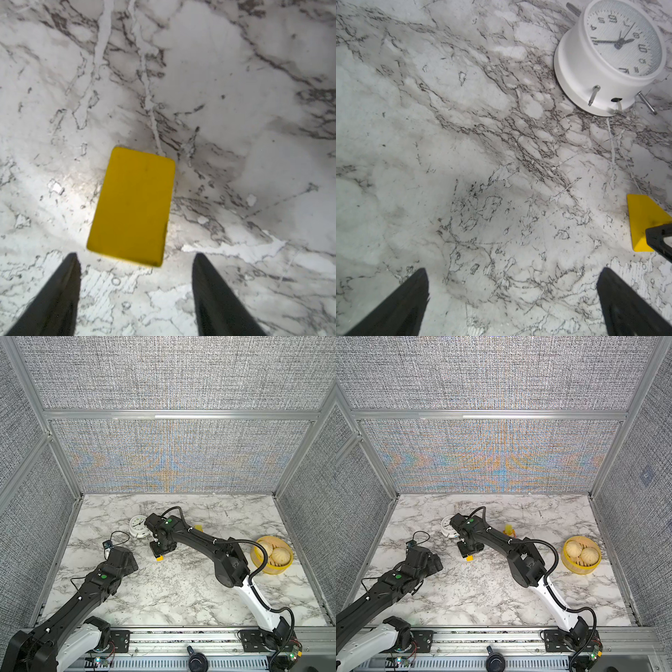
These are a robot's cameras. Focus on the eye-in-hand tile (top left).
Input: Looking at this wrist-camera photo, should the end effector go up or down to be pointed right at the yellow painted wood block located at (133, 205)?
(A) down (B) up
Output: (B) up
